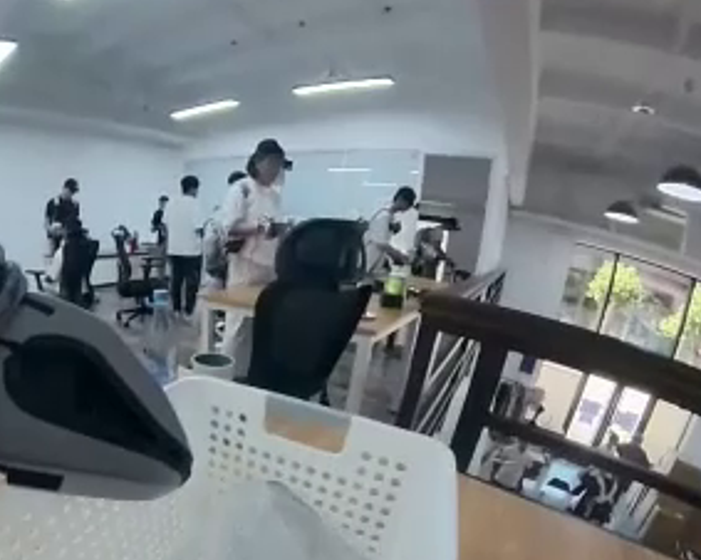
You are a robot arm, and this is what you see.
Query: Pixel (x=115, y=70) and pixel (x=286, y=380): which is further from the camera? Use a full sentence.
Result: Out of pixel (x=115, y=70) and pixel (x=286, y=380), the one further from the camera is pixel (x=115, y=70).
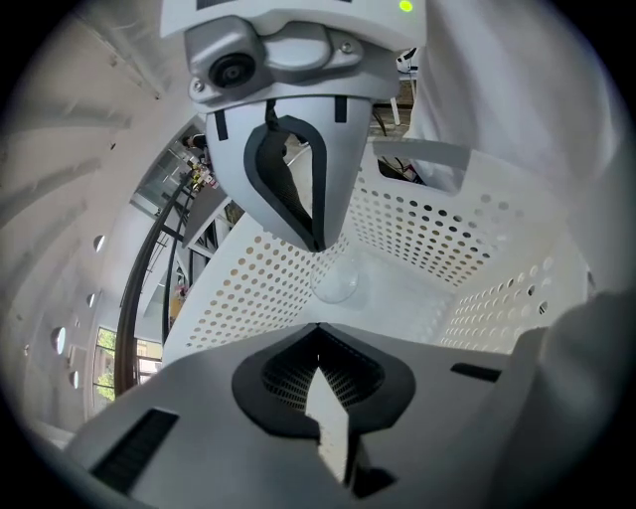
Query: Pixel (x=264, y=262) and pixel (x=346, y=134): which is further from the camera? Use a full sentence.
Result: Out of pixel (x=264, y=262) and pixel (x=346, y=134), the one further from the camera is pixel (x=264, y=262).
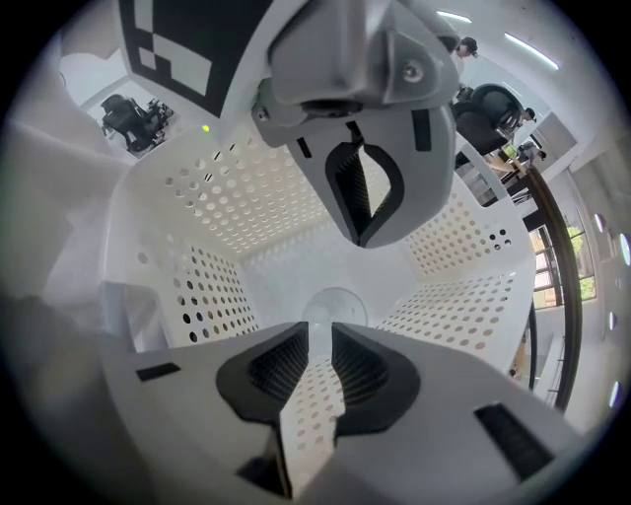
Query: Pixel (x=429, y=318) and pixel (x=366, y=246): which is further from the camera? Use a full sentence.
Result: Out of pixel (x=429, y=318) and pixel (x=366, y=246), the one further from the camera is pixel (x=429, y=318).
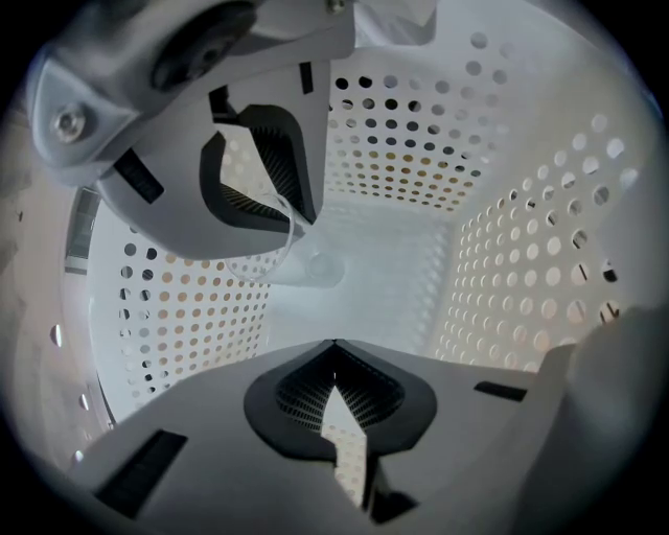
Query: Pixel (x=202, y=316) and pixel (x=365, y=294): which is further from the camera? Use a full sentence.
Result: Out of pixel (x=202, y=316) and pixel (x=365, y=294), the one further from the camera is pixel (x=365, y=294).
